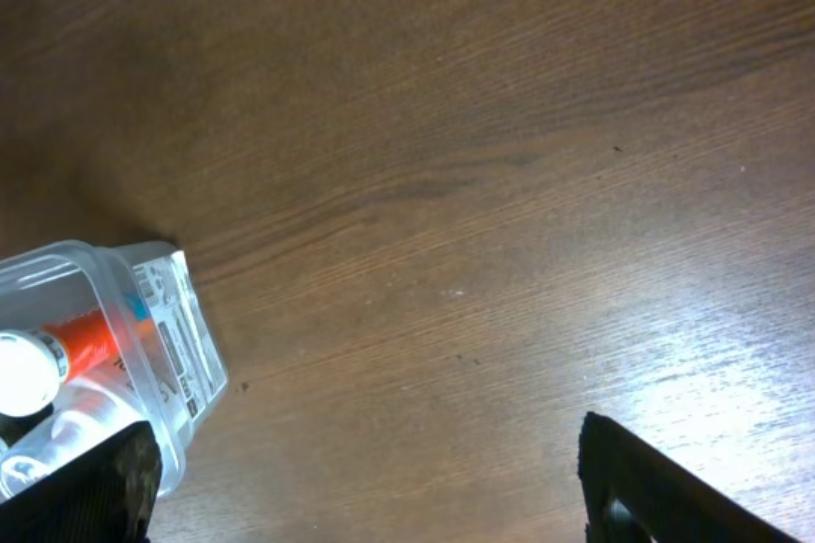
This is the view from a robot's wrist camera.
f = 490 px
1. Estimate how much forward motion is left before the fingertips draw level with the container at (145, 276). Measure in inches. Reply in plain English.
Depth-wise, along the approach, the container at (145, 276) lies in front of the fingers by 6.4 inches.
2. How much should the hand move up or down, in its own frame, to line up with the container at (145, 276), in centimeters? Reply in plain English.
For the arm to point straight at the container at (145, 276), its up/down shift in the gripper's frame is 4.0 centimeters down.
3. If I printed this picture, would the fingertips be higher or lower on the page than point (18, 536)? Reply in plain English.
The fingertips are higher in the picture.
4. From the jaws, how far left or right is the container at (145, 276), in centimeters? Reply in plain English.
For the fingers to line up with the container at (145, 276), the hand should shift 11.0 centimeters to the left.
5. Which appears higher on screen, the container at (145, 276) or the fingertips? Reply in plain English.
The container at (145, 276) is higher in the image.
